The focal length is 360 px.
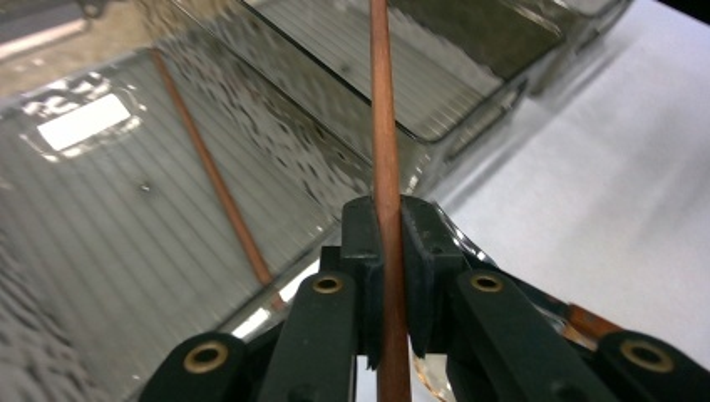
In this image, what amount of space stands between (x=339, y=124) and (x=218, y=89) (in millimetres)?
93

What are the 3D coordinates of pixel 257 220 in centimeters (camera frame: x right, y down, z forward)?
(-6.2, 1.2, 23.0)

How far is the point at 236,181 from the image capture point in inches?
9.61

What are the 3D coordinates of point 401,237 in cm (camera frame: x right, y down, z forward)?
(1.2, 1.0, 9.8)

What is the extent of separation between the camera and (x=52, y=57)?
0.269m

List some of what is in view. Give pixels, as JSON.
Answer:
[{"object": "chopstick", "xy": [380, 126]}]

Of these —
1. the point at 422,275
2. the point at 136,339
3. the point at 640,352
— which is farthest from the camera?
the point at 136,339

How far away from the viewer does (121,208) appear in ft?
0.743

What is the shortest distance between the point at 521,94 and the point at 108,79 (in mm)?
315

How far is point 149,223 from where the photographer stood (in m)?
0.222

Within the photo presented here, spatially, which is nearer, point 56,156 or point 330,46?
point 56,156

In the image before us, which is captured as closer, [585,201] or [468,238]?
[468,238]

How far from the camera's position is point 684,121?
0.324 m

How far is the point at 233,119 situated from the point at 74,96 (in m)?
0.126

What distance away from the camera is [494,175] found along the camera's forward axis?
0.271 metres

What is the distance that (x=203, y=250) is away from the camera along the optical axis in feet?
0.707

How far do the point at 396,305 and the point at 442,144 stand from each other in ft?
0.399

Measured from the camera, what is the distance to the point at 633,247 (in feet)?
0.815
